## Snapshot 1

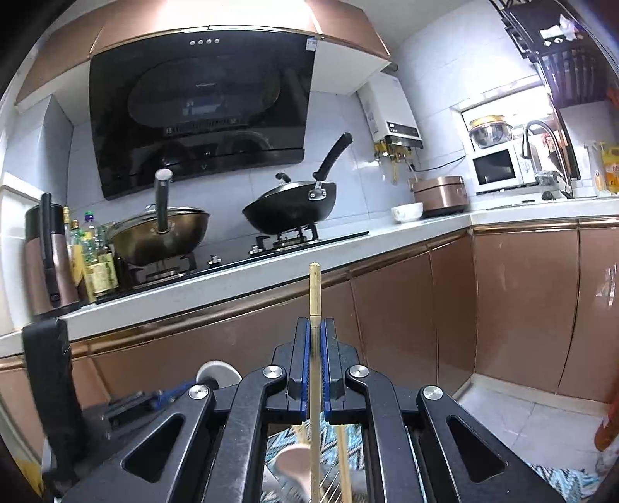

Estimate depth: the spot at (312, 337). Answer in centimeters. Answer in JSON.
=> {"answer_cm": 10.9}
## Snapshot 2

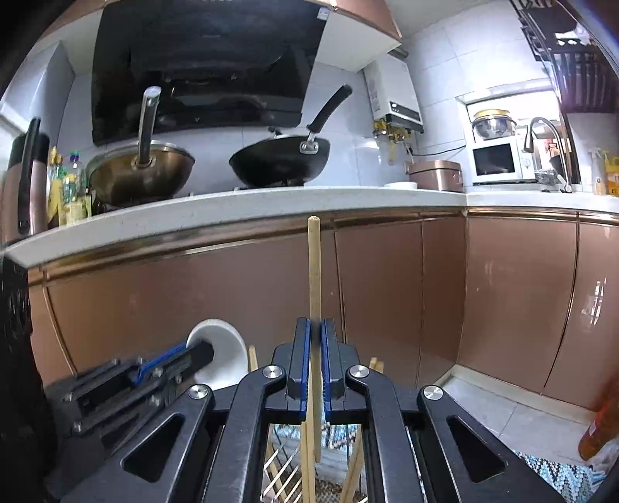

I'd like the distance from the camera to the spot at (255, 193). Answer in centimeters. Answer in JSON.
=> {"answer_cm": 36.7}
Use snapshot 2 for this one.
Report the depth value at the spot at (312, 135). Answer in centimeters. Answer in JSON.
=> {"answer_cm": 55.9}
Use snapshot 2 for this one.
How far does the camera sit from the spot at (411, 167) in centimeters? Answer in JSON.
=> {"answer_cm": 122.9}
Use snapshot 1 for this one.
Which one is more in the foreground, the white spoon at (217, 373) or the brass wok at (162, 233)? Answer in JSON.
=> {"answer": "white spoon"}
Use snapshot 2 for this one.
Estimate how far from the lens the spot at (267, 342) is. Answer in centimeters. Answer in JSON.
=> {"answer_cm": 41.5}
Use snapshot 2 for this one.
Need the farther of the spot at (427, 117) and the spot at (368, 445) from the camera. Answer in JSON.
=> {"answer": "spot at (427, 117)"}
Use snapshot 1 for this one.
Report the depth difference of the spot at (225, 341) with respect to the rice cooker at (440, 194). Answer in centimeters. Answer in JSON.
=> {"answer_cm": -72.8}
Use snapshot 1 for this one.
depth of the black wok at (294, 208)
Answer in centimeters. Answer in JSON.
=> {"answer_cm": 66.5}
